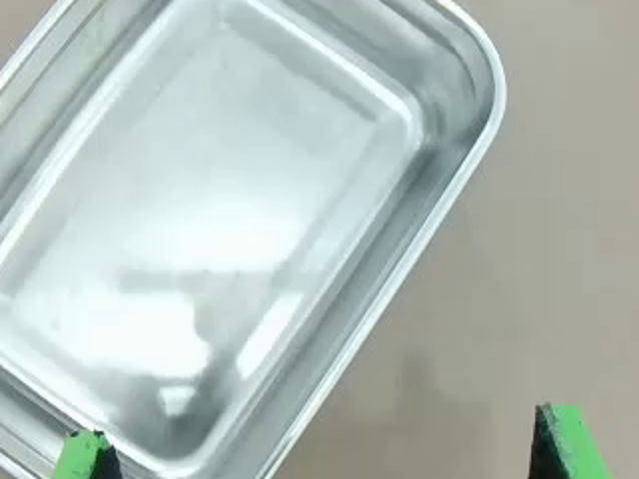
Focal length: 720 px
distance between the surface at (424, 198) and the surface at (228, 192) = 6.8 cm.
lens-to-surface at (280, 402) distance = 23.1 cm.
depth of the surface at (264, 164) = 25.4 cm.
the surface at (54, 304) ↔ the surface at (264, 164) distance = 8.7 cm.
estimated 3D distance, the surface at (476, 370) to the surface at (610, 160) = 10.2 cm.
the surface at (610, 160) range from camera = 27.5 cm.
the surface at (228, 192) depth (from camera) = 25.0 cm.
